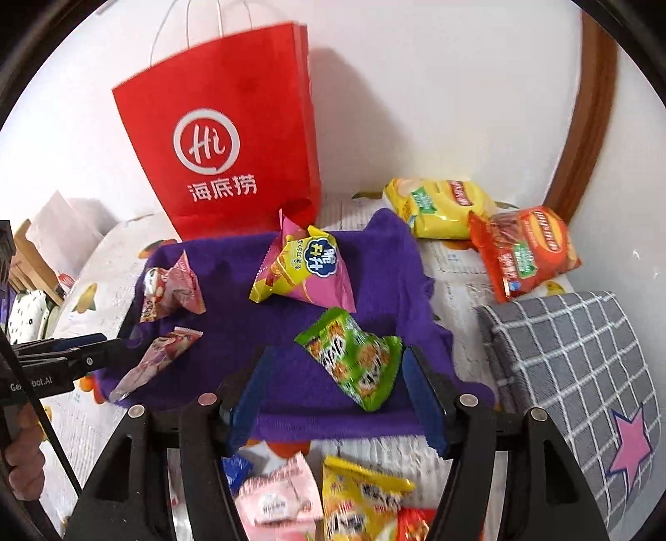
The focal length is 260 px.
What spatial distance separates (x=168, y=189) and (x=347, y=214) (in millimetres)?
263

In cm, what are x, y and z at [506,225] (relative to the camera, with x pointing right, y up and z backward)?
(20.4, 7.1, -25.7)

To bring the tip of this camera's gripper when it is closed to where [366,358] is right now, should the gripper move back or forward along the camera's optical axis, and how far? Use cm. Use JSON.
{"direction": "forward", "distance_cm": 5.5}

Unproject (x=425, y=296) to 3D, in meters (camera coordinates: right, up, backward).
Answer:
(0.076, -0.011, -0.216)

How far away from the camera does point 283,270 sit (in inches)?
9.37

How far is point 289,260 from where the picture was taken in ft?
0.770

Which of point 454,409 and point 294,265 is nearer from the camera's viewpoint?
point 454,409

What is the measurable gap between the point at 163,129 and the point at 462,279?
1.298 feet

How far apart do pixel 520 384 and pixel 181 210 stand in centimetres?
44.3

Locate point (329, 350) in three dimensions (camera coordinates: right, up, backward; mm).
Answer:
(-7, -52, -196)

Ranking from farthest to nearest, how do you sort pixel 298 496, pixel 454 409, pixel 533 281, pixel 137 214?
1. pixel 137 214
2. pixel 533 281
3. pixel 298 496
4. pixel 454 409

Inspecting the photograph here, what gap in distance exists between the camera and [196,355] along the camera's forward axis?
8.84 inches

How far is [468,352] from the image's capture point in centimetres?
22.4

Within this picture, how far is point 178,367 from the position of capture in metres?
0.214

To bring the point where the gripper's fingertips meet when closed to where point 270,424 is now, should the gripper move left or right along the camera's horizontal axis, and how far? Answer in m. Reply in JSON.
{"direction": "left", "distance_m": 0.050}

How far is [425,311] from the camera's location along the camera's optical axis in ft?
0.674

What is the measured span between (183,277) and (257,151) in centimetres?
15.6

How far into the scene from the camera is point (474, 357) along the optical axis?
219 millimetres

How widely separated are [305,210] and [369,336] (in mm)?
195

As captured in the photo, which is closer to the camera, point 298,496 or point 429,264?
point 298,496

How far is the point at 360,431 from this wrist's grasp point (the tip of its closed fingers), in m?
0.080

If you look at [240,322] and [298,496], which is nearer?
[298,496]

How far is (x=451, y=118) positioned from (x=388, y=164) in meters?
0.132

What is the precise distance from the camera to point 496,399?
186 mm

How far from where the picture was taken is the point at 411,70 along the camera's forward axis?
0.254 metres

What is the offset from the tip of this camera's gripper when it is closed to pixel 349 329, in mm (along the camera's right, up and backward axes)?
(7, 4, -51)

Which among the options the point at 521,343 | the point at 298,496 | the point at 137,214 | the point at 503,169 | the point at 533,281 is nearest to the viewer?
the point at 298,496
